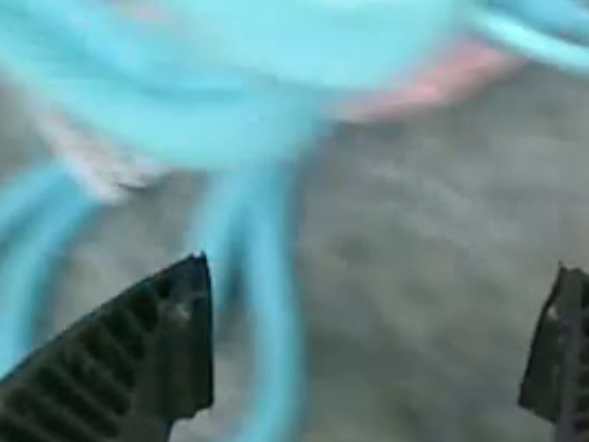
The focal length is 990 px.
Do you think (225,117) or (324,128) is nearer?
(225,117)

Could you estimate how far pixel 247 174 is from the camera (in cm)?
16.0

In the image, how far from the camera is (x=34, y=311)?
0.525ft

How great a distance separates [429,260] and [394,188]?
1.3 cm

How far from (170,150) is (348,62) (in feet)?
0.10

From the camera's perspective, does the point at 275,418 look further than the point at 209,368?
Yes

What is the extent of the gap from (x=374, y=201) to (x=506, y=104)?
2.8 cm

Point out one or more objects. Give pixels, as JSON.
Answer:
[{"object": "zip pull ring", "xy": [568, 29]}]

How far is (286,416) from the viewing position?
0.529 feet

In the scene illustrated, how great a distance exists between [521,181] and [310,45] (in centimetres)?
5.4

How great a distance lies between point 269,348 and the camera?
161 millimetres

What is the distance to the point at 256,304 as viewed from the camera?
0.16 meters

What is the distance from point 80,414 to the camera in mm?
104

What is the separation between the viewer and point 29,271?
15.8cm

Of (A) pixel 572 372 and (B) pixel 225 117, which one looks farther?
(B) pixel 225 117

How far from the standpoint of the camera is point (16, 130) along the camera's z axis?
16.1 centimetres

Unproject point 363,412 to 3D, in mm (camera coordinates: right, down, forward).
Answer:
(11, 31, 166)

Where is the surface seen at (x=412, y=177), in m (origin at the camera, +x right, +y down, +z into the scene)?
(0.020, -0.007, 0.166)
